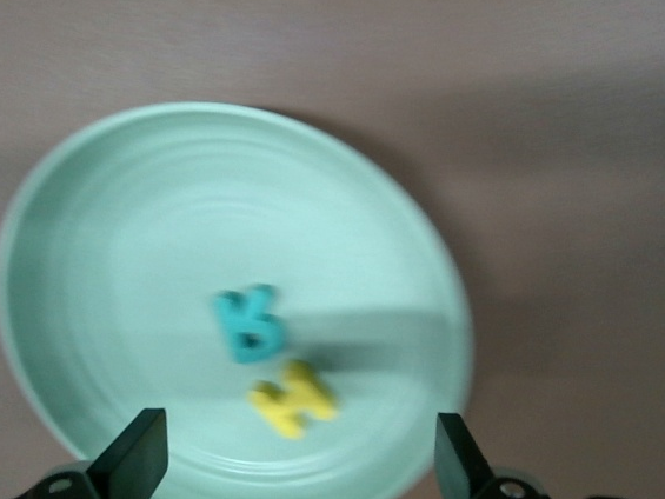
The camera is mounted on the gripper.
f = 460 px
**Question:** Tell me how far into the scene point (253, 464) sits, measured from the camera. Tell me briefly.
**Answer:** Point (253, 464) appears at a camera distance of 23.1 cm.

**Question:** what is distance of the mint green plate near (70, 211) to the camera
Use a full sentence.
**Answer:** From where the picture was taken, the mint green plate near (70, 211) is about 19.4 cm away.

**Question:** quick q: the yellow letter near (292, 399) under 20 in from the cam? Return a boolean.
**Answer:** True

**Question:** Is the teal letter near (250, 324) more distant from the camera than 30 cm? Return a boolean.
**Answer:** False

